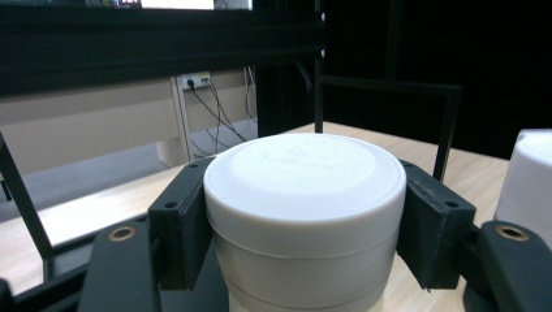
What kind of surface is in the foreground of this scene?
It is a light, wood-grain tabletop.
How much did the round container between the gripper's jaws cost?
The photo can't show what it cost, so I can't tell.
If I'm looking through this camera, how far away is the spot at pixel (219,239)? Tell me briefly.
The depth is 3.0 inches.
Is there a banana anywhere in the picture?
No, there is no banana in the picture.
Can you tell if the point at pixel (303,215) is closer to the camera than the spot at pixel (267,33)? Reply YES or NO.
YES
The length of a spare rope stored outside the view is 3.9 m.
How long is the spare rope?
3.9 m
